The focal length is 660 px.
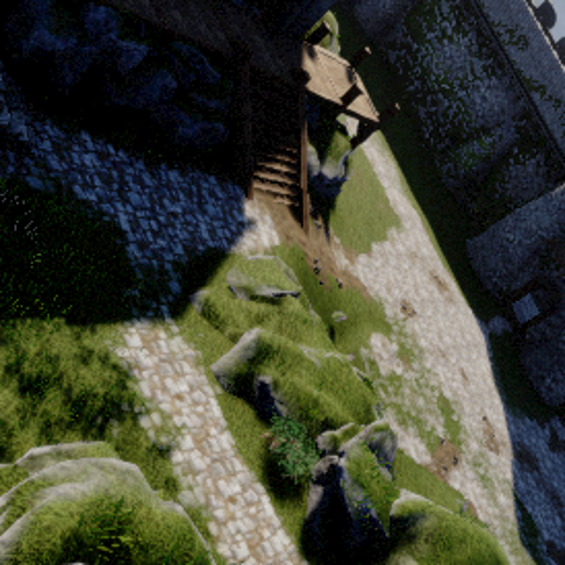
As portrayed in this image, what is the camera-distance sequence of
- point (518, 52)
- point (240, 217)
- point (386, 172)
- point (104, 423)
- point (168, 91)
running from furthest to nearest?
point (518, 52)
point (386, 172)
point (240, 217)
point (168, 91)
point (104, 423)

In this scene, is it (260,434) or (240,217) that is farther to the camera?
(240,217)

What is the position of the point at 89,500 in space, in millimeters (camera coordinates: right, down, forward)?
(-2861, 3357, 10356)

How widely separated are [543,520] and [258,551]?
21329mm

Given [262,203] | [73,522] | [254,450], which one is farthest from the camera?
[262,203]

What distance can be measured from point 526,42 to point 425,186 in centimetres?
1183

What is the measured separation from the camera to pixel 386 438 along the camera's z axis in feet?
63.2

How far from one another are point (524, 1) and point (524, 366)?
24.0 meters

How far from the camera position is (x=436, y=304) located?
1364 inches

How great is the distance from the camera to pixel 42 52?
18.7 m

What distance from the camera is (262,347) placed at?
59.5 feet

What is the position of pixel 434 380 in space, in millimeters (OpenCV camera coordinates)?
(7143, 4601, 29954)

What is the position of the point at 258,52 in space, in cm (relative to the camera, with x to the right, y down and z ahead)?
(-54, -783, 2536)

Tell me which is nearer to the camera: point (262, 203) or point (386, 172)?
point (262, 203)

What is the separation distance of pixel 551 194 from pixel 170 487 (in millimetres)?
33427

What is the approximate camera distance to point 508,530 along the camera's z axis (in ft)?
89.0

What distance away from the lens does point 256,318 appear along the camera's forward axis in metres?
20.0

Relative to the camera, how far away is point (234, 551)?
14.3 meters

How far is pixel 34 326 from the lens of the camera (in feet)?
49.5

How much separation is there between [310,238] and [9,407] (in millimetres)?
14650

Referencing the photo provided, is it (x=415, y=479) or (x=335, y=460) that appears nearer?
(x=335, y=460)

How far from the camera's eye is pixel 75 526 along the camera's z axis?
990 centimetres

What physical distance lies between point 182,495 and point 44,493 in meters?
4.50
